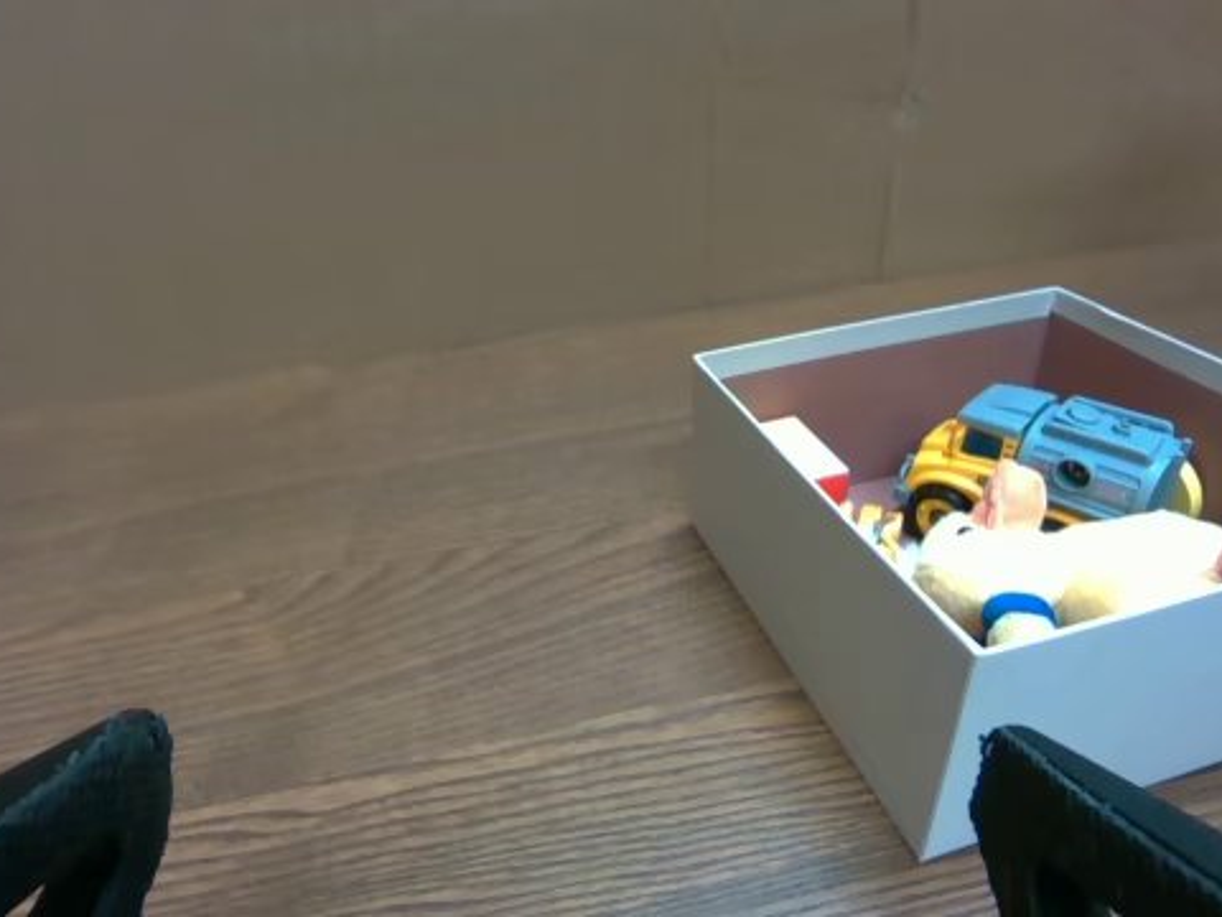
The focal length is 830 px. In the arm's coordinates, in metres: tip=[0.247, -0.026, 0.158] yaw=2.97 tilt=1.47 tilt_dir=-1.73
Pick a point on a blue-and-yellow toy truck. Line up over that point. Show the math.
Blue-and-yellow toy truck: pixel (1111, 454)
Spot straight below the gripper: below the image
Gap right in the image ≈ 0.201 m
Gap up in the image ≈ 0.211 m
Image right, in the arm's axes = (cos(yaw), sin(yaw)) = (cos(2.97), sin(2.97)) = (-0.985, 0.171)
Image up, in the arm's axes = (-sin(yaw), cos(yaw)) = (-0.171, -0.985)
Move = gap right · image right + gap up · image up = 0.201 · (-0.985, 0.171) + 0.211 · (-0.171, -0.985) = (-0.234, -0.173) m
Goal = tip + move = (0.247, -0.026) + (-0.234, -0.173) = (0.013, -0.199) m
Distance to move = √((-0.234)² + (-0.173)²) = 0.291 m
Lined up already (within 0.02 m)? 0.291 ≥ 0.02, so no
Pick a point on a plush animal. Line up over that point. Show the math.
Plush animal: pixel (1024, 582)
Spot straight below the gripper: below the image
Gap right in the image ≈ 0.152 m
Gap up in the image ≈ 0.165 m
Image right, in the arm's axes = (cos(yaw), sin(yaw)) = (cos(2.97), sin(2.97)) = (-0.985, 0.171)
Image up, in the arm's axes = (-sin(yaw), cos(yaw)) = (-0.171, -0.985)
Move = gap right · image right + gap up · image up = 0.152 · (-0.985, 0.171) + 0.165 · (-0.171, -0.985) = (-0.178, -0.137) m
Goal = tip + move = (0.247, -0.026) + (-0.178, -0.137) = (0.069, -0.163) m
Distance to move = √((-0.178)² + (-0.137)²) = 0.225 m
Lined up already (within 0.02 m)? 0.225 ≥ 0.02, so no
